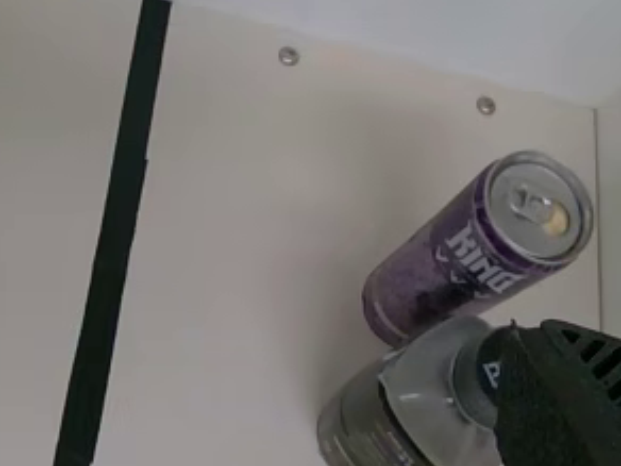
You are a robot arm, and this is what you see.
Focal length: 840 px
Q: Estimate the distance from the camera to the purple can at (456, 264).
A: about 39.4 centimeters
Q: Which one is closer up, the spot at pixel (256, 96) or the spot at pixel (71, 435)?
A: the spot at pixel (71, 435)
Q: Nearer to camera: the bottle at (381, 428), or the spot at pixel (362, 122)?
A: the bottle at (381, 428)
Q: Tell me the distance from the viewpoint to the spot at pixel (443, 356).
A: about 34.8 centimeters
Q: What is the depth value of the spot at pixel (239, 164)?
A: about 51.1 centimeters
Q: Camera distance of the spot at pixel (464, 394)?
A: about 32.8 centimeters
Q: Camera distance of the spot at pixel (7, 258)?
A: about 44.8 centimeters
